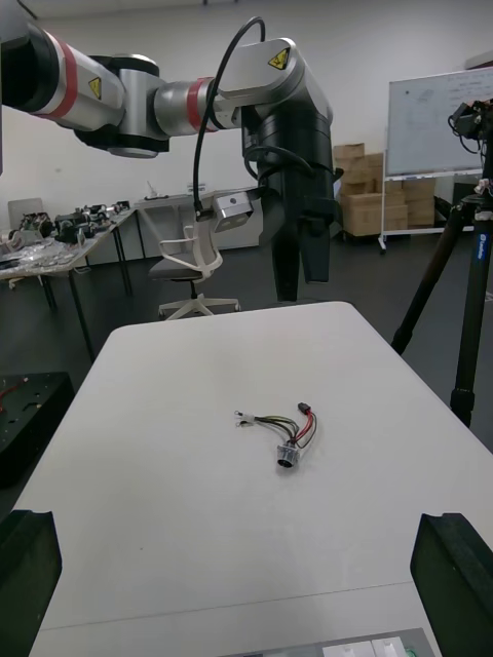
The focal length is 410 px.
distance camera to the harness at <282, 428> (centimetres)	69.9
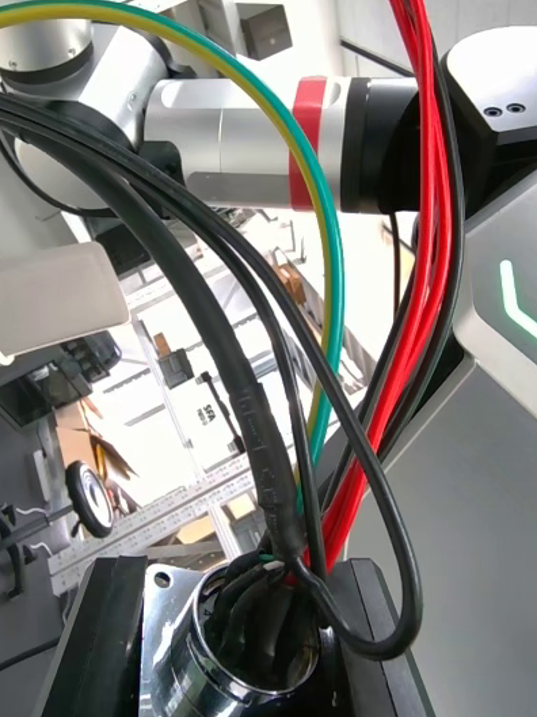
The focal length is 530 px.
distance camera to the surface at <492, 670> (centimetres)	15.8
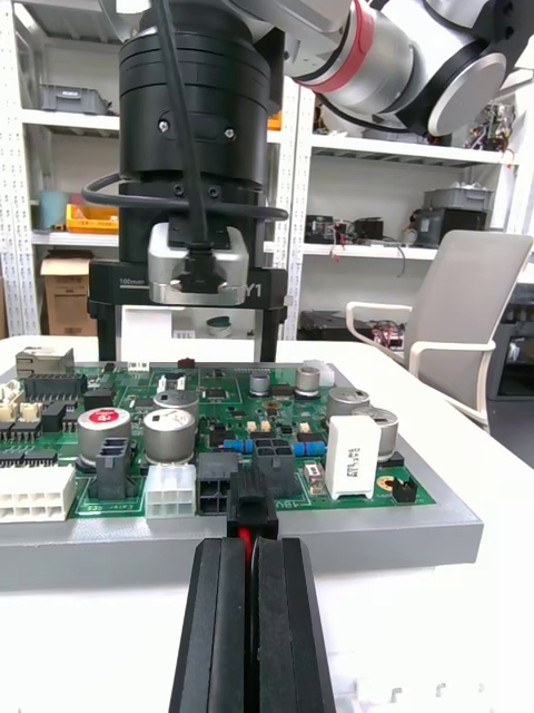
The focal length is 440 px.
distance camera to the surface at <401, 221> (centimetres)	281.8
